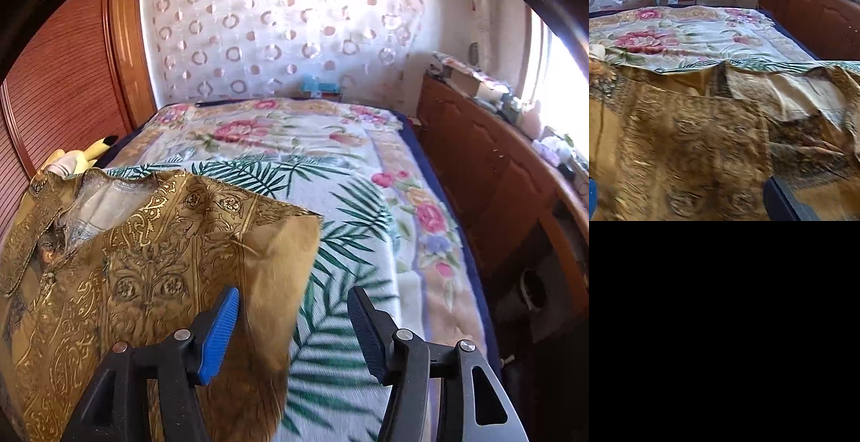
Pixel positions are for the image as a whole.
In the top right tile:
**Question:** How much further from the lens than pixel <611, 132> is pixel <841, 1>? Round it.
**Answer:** 120 cm

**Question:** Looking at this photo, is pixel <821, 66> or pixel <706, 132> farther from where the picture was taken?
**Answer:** pixel <821, 66>

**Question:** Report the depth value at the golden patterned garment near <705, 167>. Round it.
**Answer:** 19 cm

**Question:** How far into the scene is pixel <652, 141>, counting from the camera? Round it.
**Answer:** 19 cm

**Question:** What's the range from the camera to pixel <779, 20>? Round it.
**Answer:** 196 cm

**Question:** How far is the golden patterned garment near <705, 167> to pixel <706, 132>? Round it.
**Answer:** 3 cm

